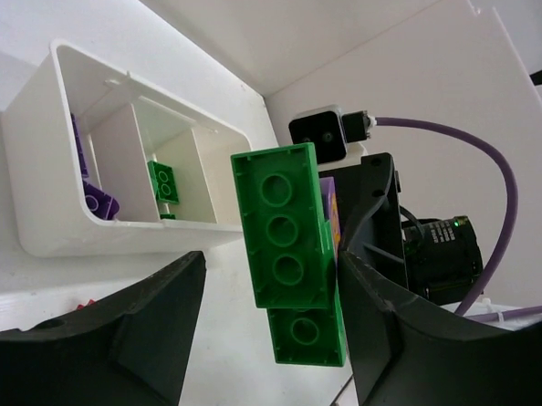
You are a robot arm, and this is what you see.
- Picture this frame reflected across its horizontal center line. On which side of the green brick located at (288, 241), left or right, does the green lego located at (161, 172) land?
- Left
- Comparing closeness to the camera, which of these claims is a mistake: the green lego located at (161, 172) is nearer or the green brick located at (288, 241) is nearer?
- The green lego is nearer
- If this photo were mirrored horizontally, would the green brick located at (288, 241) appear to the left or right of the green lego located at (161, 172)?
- Left
